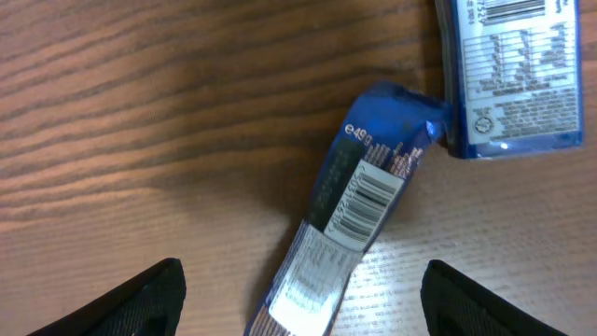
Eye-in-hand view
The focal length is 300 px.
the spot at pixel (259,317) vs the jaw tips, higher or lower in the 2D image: Lower.
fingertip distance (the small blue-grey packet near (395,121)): 6 centimetres.
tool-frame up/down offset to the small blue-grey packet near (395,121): Up by 4 centimetres.
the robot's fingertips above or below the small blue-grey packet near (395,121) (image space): Below.
